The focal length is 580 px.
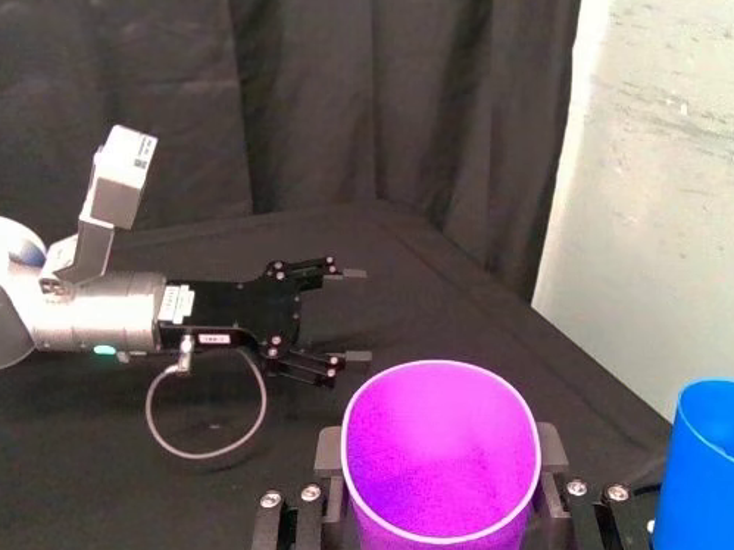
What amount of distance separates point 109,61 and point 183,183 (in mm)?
179

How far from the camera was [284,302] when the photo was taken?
432 mm

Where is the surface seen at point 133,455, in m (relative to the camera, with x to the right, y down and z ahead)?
(-0.180, 0.139, 0.458)

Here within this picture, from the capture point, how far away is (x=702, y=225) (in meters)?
0.75

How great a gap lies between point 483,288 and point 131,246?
0.46 m

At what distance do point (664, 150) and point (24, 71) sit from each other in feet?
2.70

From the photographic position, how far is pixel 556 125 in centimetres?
89.5

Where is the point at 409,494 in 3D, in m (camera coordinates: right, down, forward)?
(0.013, 0.067, 0.178)

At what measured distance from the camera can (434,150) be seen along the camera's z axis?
3.009 ft

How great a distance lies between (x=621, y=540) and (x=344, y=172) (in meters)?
0.81

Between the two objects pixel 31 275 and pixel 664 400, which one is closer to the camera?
pixel 31 275

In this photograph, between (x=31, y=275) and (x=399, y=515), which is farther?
(x=31, y=275)

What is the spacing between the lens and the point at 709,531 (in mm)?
233

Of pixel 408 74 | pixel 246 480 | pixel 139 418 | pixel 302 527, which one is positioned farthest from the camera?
pixel 408 74

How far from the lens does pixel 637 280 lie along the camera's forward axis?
2.861 ft

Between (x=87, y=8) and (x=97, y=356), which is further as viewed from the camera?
(x=87, y=8)

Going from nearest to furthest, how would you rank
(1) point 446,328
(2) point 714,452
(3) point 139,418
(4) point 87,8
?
(2) point 714,452 < (3) point 139,418 < (1) point 446,328 < (4) point 87,8

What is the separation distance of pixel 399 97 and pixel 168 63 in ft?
1.06

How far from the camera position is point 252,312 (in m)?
0.42

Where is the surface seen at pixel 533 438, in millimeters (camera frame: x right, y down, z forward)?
(43, 42, 148)

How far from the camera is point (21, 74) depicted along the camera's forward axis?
684mm

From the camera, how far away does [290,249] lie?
2.538ft

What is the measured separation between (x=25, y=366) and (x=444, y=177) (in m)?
0.65
